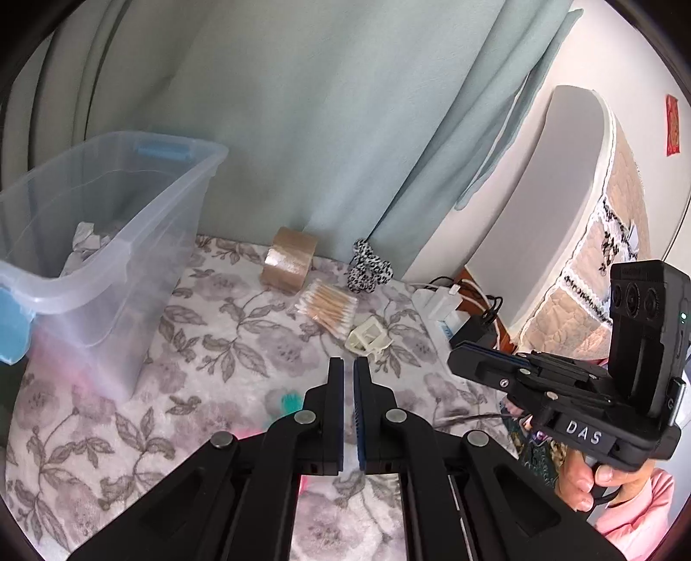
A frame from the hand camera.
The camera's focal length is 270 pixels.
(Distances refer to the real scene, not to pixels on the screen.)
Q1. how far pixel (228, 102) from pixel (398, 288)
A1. 0.420 meters

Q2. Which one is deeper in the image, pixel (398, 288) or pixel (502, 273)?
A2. pixel (398, 288)

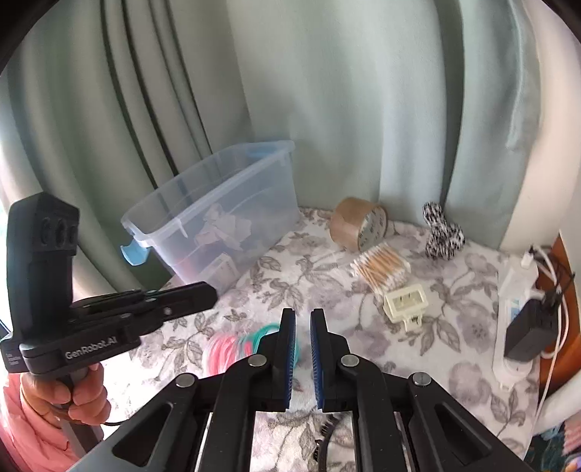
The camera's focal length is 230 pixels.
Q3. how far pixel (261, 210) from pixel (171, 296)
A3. 0.250 meters

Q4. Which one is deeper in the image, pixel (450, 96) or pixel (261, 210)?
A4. pixel (261, 210)

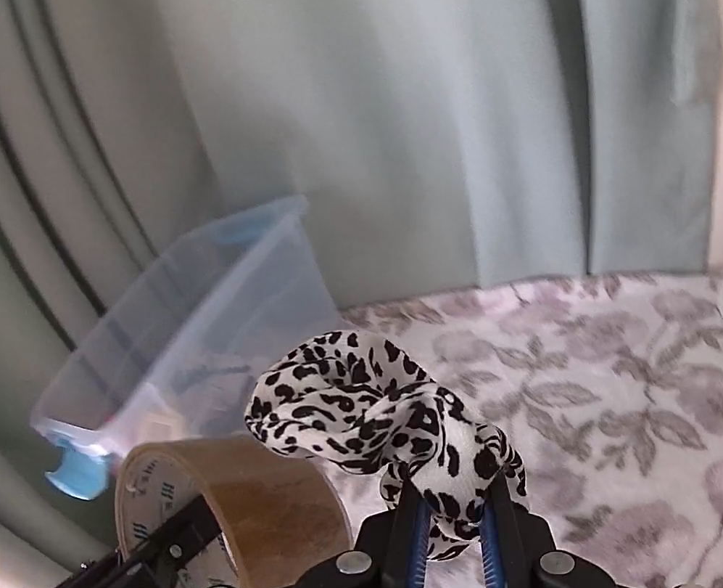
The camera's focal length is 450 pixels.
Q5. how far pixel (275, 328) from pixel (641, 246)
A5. 0.334 meters

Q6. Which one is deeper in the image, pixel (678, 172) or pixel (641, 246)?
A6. pixel (641, 246)

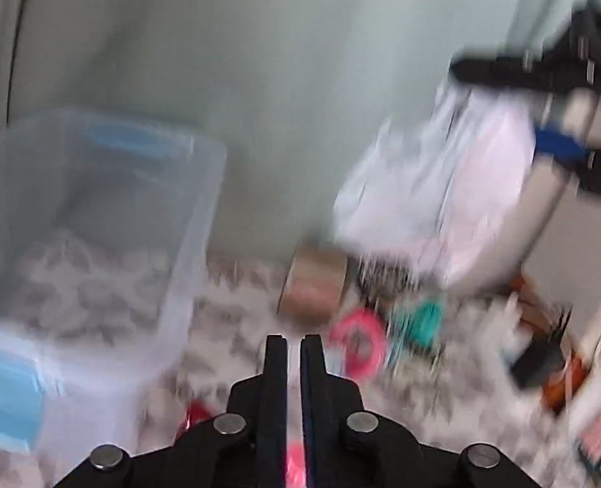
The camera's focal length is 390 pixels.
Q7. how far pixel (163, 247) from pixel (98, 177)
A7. 0.109 meters

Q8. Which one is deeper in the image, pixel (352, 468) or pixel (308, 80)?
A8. pixel (308, 80)

